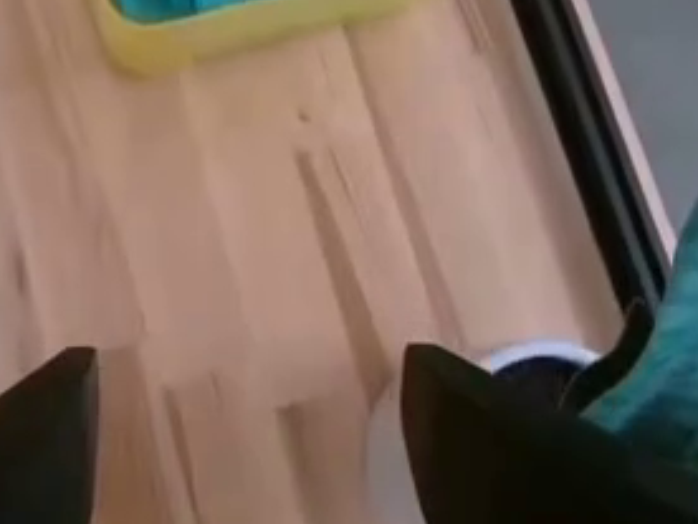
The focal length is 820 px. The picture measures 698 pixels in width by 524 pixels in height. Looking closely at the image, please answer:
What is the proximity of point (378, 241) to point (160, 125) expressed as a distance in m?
0.12

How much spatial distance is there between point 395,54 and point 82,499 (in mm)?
363

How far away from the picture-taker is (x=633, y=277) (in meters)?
0.43

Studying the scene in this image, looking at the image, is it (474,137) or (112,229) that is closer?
(112,229)

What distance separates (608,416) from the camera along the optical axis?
0.845 ft

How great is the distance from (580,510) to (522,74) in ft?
1.31

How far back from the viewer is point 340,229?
398 mm

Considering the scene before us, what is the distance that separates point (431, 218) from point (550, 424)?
0.33m

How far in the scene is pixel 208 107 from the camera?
1.266ft

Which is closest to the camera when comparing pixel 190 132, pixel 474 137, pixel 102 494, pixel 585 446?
pixel 585 446

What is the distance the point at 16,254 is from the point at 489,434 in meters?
0.30

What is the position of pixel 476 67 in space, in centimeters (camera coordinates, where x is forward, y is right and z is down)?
(43.9, 6.3, -10.0)

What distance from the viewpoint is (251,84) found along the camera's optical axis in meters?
0.40

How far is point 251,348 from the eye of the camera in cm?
37.2

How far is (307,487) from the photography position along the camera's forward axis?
370 millimetres

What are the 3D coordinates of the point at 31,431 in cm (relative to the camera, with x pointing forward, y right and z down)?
(7.5, -3.0, 1.6)

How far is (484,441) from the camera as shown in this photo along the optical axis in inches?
3.43

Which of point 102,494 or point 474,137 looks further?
point 474,137

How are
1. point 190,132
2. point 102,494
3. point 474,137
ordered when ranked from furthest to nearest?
point 474,137 → point 190,132 → point 102,494

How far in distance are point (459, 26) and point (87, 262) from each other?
22.7 centimetres

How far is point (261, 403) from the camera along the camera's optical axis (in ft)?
1.21

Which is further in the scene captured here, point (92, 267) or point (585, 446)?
point (92, 267)

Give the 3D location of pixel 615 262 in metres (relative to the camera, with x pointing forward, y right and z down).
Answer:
(0.440, 0.128, -0.001)
